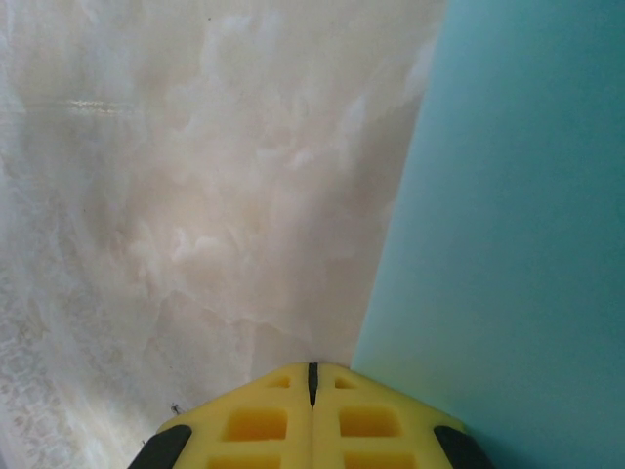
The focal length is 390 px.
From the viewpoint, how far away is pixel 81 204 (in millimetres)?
153

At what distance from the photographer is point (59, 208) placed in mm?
170

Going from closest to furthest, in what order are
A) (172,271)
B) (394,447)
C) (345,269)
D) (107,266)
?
(394,447) → (345,269) → (172,271) → (107,266)

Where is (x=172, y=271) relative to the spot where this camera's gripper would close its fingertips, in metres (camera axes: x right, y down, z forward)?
(-0.046, -0.025, 0.030)

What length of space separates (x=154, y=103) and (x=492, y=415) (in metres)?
0.108

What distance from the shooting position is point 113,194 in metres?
0.134

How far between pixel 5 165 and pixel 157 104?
0.507 ft

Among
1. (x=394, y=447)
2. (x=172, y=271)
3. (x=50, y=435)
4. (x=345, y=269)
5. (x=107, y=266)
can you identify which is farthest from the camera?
(x=50, y=435)

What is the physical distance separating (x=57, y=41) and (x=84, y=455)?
26.7cm

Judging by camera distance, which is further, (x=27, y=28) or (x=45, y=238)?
(x=45, y=238)

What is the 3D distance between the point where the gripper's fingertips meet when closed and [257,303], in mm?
25

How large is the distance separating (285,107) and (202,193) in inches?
1.46

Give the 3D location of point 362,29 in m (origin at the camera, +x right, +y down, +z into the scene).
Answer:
(0.008, -0.035, 0.064)

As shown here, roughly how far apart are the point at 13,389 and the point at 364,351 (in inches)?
17.31

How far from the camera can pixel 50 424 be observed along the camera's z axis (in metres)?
0.310

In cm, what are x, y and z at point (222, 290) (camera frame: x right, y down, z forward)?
(-2.6, 1.5, 10.9)

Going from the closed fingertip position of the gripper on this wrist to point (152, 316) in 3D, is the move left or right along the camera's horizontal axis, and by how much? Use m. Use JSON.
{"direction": "left", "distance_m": 0.059}

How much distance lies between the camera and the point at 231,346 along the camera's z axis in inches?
4.46

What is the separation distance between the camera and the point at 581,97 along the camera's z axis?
0.157 ft

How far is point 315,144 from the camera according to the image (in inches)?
2.99

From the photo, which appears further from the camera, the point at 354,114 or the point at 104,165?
the point at 104,165

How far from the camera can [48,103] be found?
0.485 ft

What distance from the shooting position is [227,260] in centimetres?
10.4

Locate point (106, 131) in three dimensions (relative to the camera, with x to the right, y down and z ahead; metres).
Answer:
(-0.068, -0.035, 0.126)

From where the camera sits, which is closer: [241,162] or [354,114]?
[354,114]

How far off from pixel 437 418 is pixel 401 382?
0.013m

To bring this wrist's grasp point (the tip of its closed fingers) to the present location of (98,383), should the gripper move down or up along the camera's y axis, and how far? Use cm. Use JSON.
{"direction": "down", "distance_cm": 4.2}
